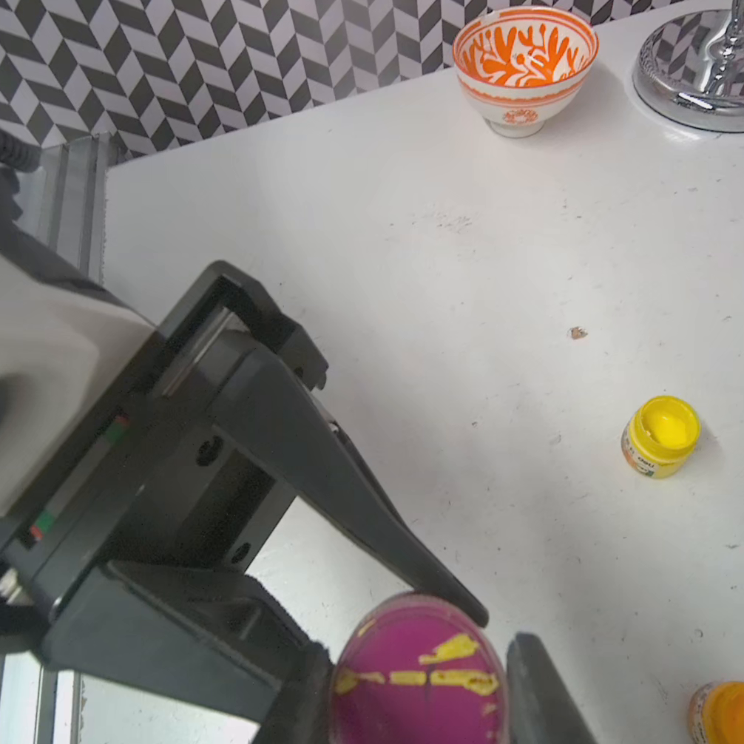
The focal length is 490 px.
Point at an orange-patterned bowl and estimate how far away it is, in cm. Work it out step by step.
Position in the image: (524, 52)
Endpoints: (471, 103), (578, 17)
Size in the image = √((578 - 471)² + (103 - 17)²) = 137 px
Physical size ≈ 11.1 cm
Distance from the camera = focal length × physical size / size in the image = 490 × 11.1 / 137 = 39.7 cm
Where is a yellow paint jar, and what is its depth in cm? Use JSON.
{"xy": [657, 441], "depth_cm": 26.6}
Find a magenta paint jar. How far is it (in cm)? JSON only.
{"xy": [421, 681], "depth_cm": 9.3}
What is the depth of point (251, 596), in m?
0.128
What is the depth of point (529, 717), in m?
0.073
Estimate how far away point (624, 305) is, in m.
0.346
